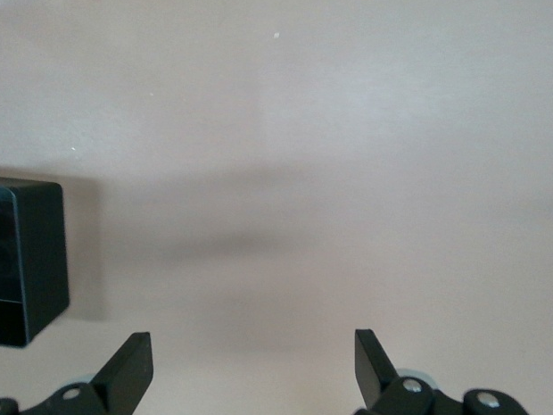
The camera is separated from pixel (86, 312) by 60.1 centimeters.
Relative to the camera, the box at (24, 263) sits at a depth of 47.3 centimeters.
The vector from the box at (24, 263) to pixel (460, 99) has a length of 64.1 centimeters.
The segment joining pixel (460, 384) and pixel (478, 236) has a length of 24.8 centimeters.
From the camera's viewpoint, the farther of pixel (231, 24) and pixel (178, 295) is pixel (178, 295).
